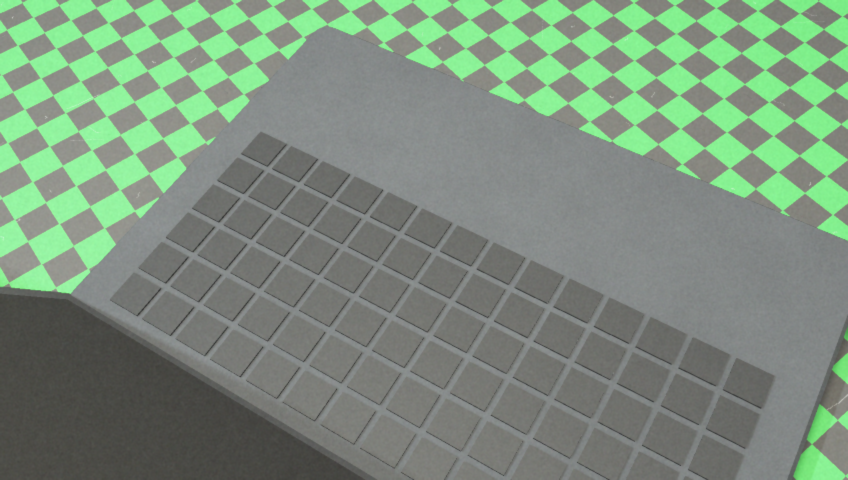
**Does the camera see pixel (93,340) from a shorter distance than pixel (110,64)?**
yes

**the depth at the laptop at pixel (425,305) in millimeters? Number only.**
360

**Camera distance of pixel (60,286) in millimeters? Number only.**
386

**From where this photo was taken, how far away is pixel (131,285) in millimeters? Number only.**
370

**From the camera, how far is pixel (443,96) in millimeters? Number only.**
427

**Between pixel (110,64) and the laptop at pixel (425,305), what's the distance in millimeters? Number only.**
240

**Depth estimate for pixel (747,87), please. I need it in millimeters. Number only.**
440

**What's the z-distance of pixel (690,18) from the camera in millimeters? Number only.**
470

